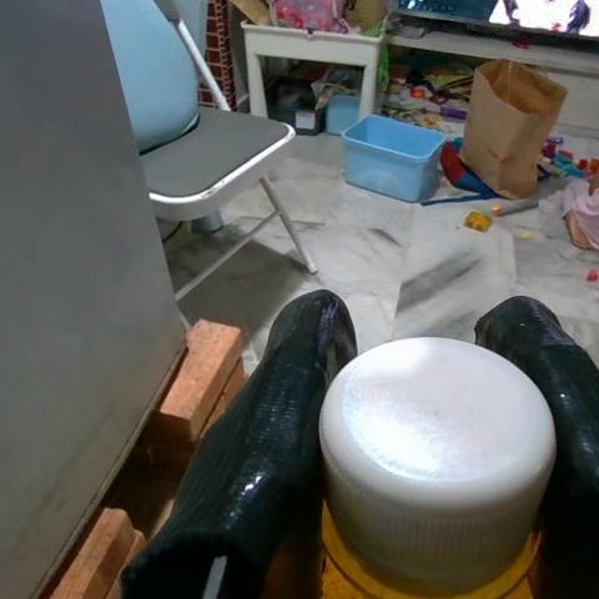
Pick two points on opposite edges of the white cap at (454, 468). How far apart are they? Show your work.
Physical size ≈ 2.8 cm
Edges: (319, 427), (543, 495)
Size in the image = √((543 − 319)² + (495 − 427)²) = 234 px
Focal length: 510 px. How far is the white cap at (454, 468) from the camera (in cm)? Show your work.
Distance = focal length × physical size ÷ size in the image = 510 × 2.8 ÷ 234 = 6.1 cm
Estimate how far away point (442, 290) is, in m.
1.331
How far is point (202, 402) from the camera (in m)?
0.816
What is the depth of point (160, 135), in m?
0.960
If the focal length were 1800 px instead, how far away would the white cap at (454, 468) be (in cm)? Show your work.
Distance = focal length × physical size ÷ size in the image = 1800 × 2.8 ÷ 234 = 21.5 cm
